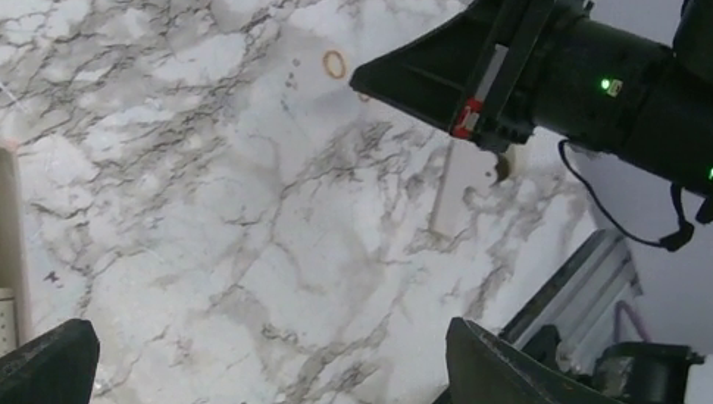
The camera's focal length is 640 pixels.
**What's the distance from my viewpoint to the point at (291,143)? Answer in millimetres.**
It's 428 mm away.

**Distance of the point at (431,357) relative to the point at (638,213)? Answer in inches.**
About 15.6 in.

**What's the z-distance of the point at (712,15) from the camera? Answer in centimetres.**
Approximately 26.3 cm.

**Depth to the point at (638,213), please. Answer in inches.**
Estimated at 30.3 in.

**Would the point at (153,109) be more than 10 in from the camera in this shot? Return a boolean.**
True

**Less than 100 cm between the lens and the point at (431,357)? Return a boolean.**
True

